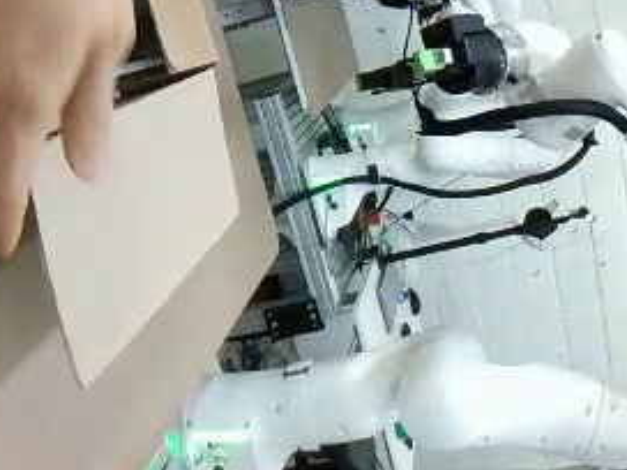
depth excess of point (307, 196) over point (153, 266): 149.3cm.
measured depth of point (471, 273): 355.4cm.
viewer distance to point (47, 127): 34.8cm.
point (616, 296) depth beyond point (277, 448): 245.7cm.
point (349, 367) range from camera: 103.9cm.
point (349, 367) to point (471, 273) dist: 259.4cm.
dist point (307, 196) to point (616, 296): 201.5cm.
